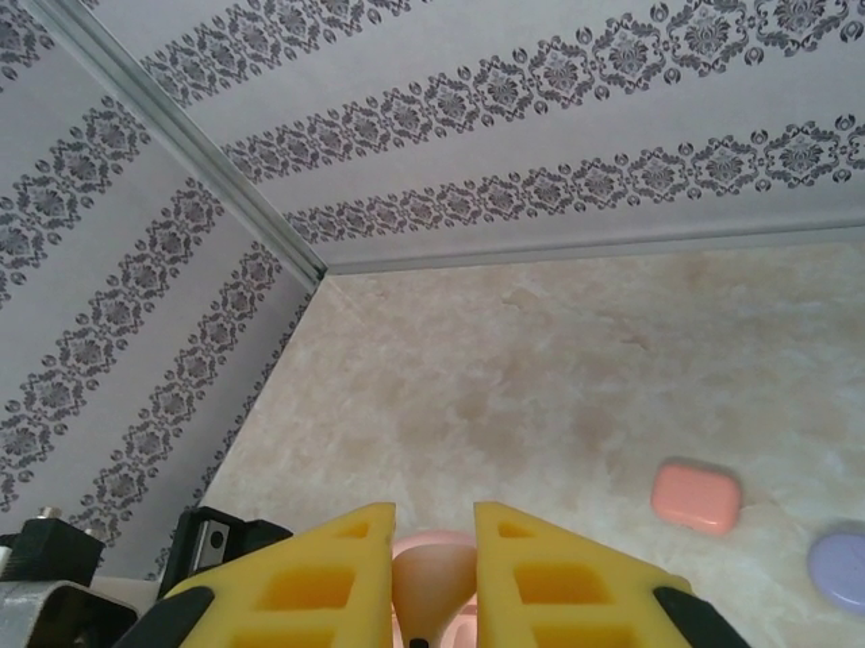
To set a sponge in the opposite half of the image from the closed coral-red case @ (696, 496), should the robot put it in the right or left half? left
Which way should the camera pan to bring the closed coral-red case @ (696, 496) to the centre of the view, left or right? right
Say someone nudges the closed purple case @ (841, 569) straight toward the middle of the picture. Would it slide right or left? left
